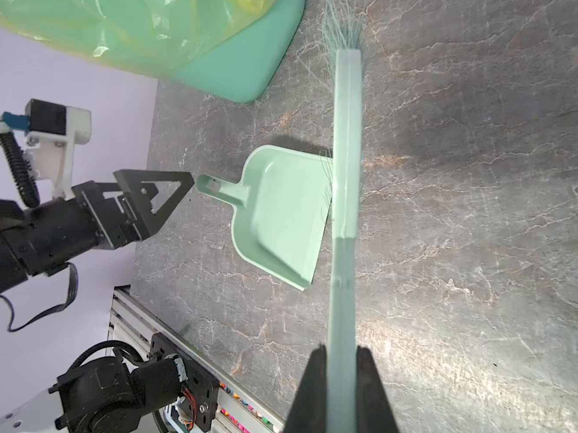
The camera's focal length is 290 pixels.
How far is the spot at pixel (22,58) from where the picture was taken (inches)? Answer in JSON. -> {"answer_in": 23.7}
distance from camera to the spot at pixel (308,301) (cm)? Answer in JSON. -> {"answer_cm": 34.9}
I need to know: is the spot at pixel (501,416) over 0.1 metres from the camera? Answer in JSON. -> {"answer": true}
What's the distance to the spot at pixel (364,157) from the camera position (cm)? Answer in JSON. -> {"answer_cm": 30.1}
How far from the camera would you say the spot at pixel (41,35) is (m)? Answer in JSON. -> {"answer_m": 0.273}
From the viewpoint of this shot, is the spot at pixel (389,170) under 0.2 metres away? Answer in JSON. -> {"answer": false}
